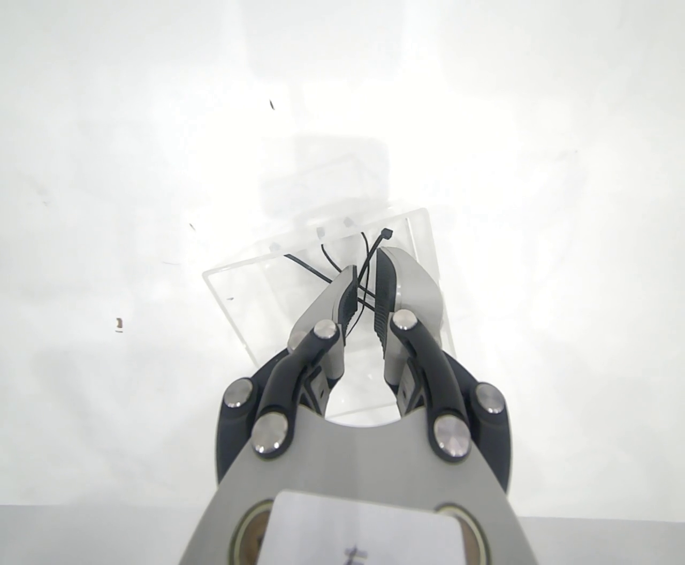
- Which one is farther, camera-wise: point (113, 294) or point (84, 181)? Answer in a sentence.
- Given point (113, 294) and point (84, 181), the farther one from the lens is point (113, 294).
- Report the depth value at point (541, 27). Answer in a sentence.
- Relative to the camera, point (541, 27) sits at a depth of 4in.
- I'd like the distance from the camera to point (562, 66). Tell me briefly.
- In this image, the depth of point (562, 66) is roughly 4in.
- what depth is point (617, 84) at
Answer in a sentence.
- The distance from the camera to point (617, 84) comes out to 4in.
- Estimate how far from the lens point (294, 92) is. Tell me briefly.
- Point (294, 92) is at a depth of 4in.
